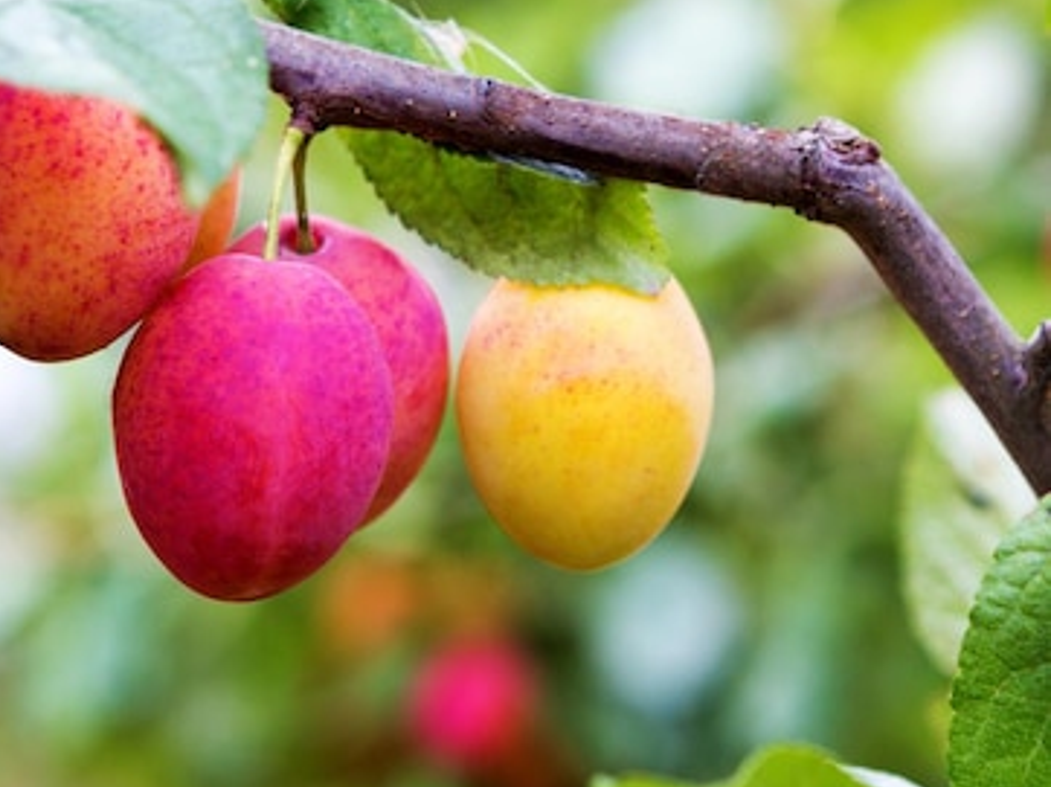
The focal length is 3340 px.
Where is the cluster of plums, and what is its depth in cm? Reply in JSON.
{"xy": [242, 332], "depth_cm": 45.3}
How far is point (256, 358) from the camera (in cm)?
45.2
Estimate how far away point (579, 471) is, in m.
0.501
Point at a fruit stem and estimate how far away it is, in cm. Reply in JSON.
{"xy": [280, 193], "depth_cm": 47.5}
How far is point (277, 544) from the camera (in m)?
0.457
